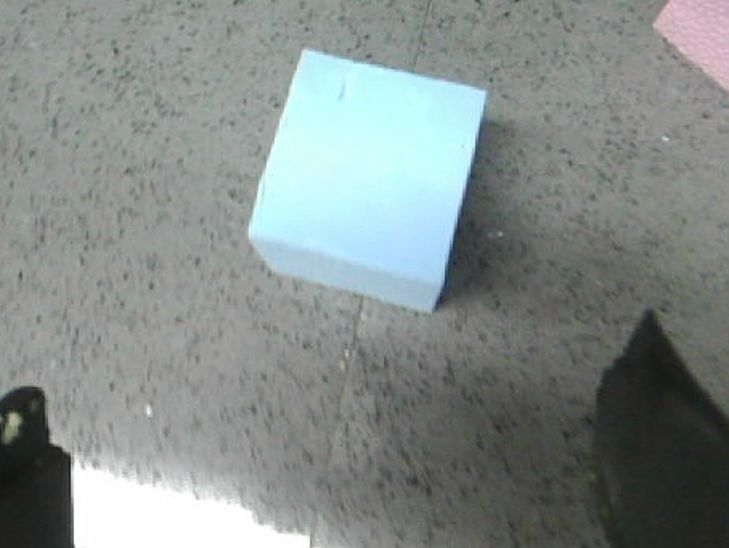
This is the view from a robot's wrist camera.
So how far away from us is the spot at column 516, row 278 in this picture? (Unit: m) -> About 0.287 m.
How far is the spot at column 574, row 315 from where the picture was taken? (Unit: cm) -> About 28.4 cm.
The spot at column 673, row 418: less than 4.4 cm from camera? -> Nope.
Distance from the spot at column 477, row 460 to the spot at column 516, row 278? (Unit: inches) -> About 2.5 in.
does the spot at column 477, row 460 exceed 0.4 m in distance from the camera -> Nope.
